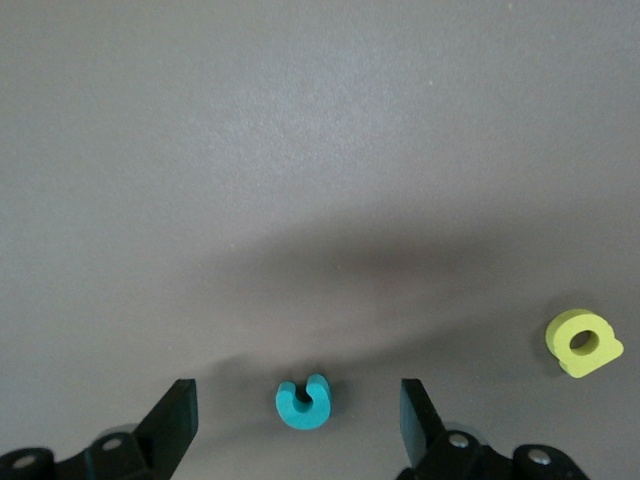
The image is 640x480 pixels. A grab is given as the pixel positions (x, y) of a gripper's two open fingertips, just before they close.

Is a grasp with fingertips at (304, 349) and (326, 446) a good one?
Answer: Yes

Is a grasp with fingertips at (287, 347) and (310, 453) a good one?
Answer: Yes

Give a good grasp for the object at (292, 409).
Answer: [[254, 387], [354, 413]]

